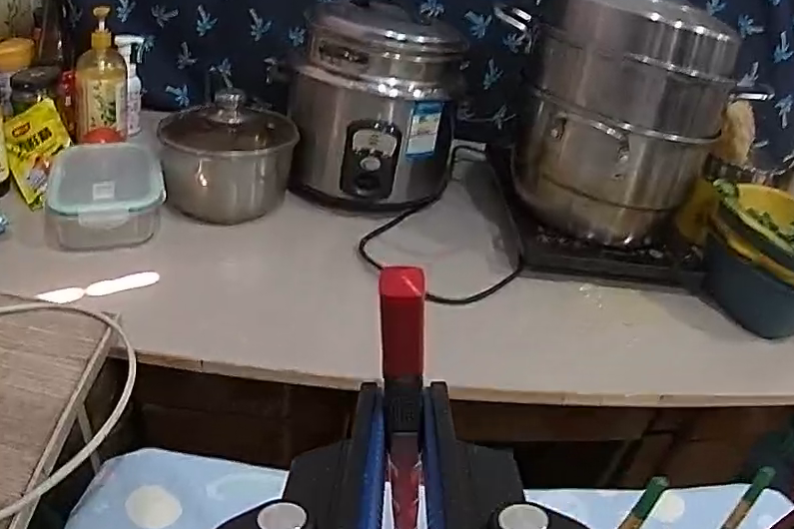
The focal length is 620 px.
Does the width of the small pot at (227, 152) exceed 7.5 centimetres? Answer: yes
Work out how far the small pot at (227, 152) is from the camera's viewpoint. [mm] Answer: The small pot at (227, 152) sits about 719 millimetres away.
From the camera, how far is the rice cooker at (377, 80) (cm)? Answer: It's about 75.2 centimetres away.
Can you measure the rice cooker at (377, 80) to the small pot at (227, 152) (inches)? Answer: About 8.1 inches apart.
